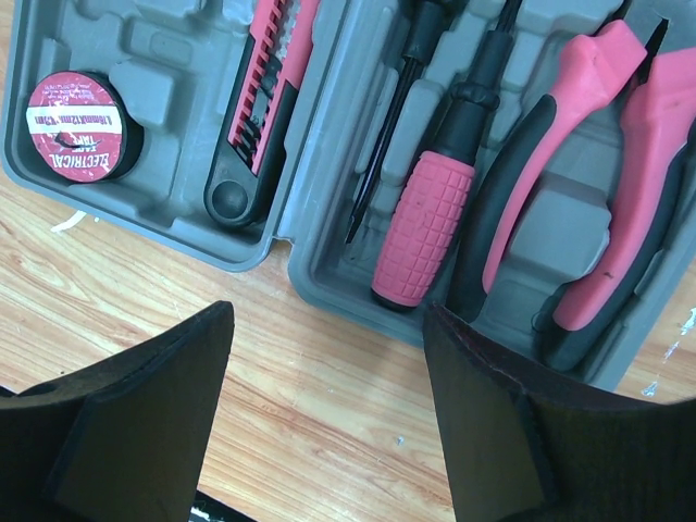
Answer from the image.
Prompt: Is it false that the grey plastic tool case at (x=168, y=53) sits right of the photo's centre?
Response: Yes.

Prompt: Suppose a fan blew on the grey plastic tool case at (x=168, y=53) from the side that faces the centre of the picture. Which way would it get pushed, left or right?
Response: Left.

